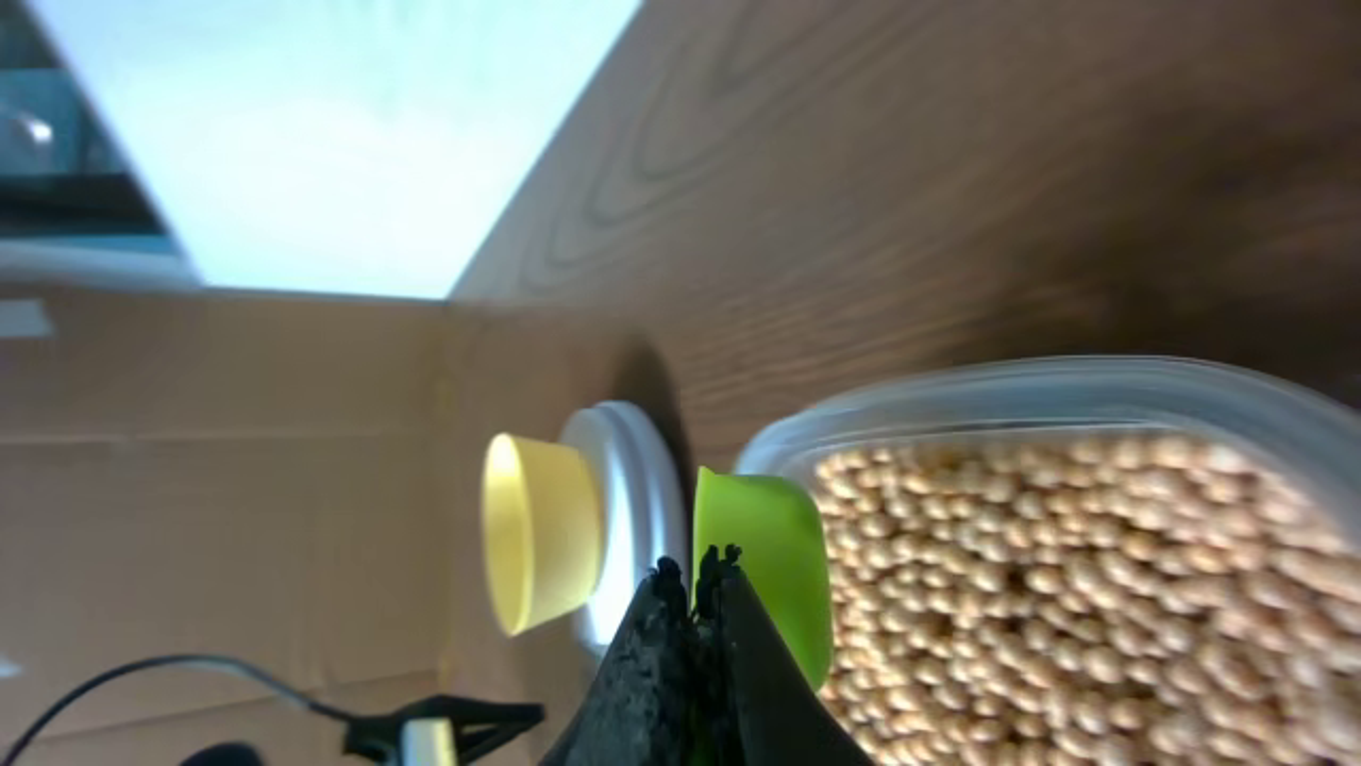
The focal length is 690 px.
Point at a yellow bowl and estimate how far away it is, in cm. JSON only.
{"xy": [541, 492], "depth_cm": 37.9}
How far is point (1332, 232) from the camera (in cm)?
14.0
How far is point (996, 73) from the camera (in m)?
0.21
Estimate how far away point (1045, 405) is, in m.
0.12
